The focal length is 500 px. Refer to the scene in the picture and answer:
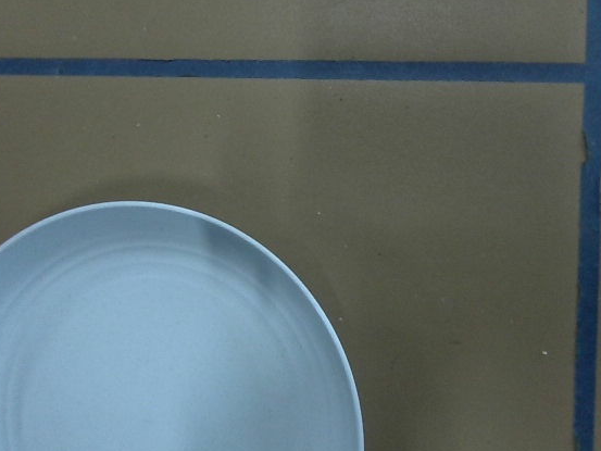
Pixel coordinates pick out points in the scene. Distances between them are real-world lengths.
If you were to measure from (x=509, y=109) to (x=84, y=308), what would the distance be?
246 millimetres

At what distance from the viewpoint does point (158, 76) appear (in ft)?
0.92

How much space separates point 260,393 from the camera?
26.4 cm

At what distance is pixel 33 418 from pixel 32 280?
0.08 m

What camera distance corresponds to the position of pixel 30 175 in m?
0.29

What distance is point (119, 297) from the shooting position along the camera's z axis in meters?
0.27

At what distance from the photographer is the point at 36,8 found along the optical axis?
289mm

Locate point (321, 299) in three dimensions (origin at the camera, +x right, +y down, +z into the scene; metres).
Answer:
(0.011, 0.039, 0.266)

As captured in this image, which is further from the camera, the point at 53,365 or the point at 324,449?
the point at 53,365

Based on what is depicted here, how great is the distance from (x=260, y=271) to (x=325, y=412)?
0.255 feet

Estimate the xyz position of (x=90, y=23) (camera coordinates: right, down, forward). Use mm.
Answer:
(-118, -114, 285)

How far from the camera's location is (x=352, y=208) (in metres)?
0.26

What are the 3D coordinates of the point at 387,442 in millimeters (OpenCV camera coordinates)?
(45, 112, 259)

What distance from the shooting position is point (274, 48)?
0.27 meters

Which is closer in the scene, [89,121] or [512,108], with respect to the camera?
[512,108]

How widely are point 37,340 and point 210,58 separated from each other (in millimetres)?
178

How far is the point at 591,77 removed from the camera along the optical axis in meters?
0.25

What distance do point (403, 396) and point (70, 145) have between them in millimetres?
227

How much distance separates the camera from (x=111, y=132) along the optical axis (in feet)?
0.93

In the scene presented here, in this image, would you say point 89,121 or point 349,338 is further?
point 89,121

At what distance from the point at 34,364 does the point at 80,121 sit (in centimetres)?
13.5
